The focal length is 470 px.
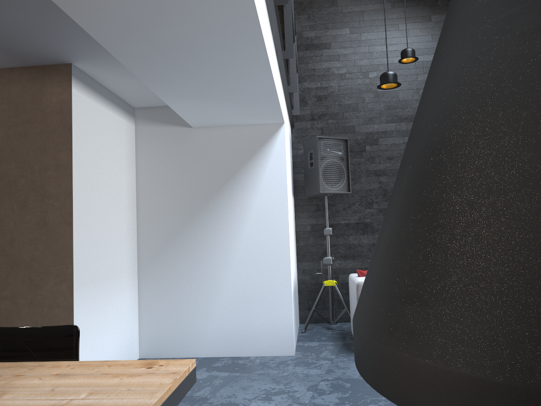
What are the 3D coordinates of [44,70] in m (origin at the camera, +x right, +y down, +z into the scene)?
(-1.70, -0.99, 3.53)

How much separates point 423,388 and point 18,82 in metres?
3.75

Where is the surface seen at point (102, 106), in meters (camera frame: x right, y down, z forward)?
(-1.44, -0.82, 4.02)

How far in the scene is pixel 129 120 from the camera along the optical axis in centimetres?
460

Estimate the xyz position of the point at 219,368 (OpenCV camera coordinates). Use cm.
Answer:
(-45, 146, 410)

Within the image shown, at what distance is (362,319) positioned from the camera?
3.01 ft

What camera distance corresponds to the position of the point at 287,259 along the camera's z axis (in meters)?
4.51

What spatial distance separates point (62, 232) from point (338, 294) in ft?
10.7

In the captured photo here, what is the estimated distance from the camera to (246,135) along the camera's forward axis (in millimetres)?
4635

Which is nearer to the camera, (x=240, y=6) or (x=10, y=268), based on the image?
(x=240, y=6)

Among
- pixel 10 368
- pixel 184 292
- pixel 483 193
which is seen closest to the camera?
pixel 483 193

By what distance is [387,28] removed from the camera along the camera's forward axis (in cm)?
622

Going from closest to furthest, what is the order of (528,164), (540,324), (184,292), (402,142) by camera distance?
(540,324)
(528,164)
(184,292)
(402,142)

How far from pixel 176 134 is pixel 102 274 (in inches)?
62.5

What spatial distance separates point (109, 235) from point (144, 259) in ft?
2.23

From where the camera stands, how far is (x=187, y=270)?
4588 mm

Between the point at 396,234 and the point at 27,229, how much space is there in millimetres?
3281

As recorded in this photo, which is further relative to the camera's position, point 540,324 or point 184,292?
point 184,292

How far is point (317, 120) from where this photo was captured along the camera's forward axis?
6.21 m

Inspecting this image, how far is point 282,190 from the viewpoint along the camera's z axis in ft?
15.0

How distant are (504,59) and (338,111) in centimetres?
555

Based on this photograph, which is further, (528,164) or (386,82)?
(386,82)

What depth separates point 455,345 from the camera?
2.12ft
